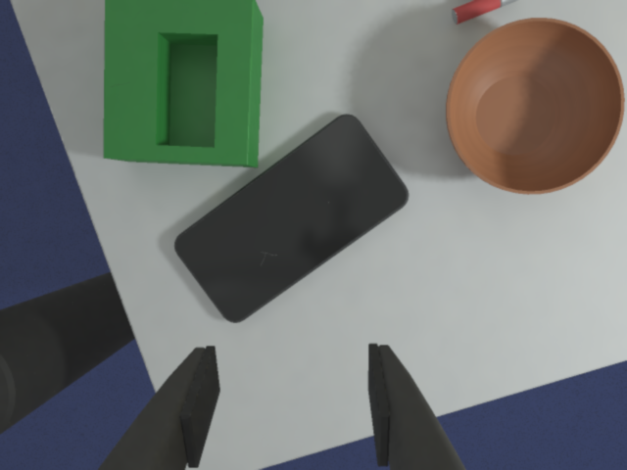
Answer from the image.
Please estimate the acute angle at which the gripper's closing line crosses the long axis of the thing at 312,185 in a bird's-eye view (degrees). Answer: 35
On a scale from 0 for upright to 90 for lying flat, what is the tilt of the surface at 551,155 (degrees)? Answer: 51
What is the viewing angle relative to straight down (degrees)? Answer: 6
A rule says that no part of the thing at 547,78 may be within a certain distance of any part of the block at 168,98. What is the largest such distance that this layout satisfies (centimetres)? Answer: 12.1
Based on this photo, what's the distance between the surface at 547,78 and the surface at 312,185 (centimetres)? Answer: 17.1
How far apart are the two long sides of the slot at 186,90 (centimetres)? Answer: 3.8
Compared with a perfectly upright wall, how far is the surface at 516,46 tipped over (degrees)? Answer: 41
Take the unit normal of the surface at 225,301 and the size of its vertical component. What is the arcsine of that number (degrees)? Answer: 90
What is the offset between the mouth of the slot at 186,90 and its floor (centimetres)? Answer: 2.5
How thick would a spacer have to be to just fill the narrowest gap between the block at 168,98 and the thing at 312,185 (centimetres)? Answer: 0.5
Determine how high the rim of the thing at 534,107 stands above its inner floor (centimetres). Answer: 3.4
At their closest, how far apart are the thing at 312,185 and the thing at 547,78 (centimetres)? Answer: 4.1
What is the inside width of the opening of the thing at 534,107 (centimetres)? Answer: 10.2
